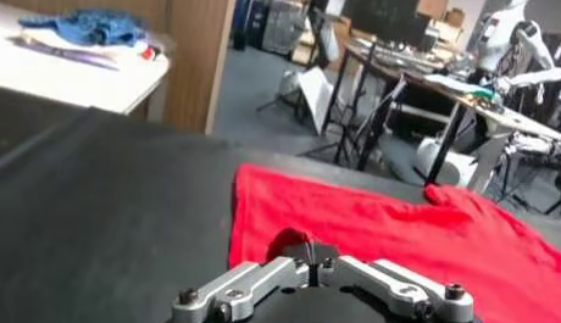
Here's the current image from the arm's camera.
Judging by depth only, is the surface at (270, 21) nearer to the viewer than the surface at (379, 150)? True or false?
false

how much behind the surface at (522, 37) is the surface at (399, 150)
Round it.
approx. 1.0 m

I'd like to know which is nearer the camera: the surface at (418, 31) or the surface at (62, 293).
the surface at (62, 293)

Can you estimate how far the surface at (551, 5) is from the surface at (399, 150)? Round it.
approx. 5.0 m

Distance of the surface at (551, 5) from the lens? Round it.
approx. 6.3 m

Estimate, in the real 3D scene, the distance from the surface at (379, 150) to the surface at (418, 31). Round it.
approx. 1.3 m

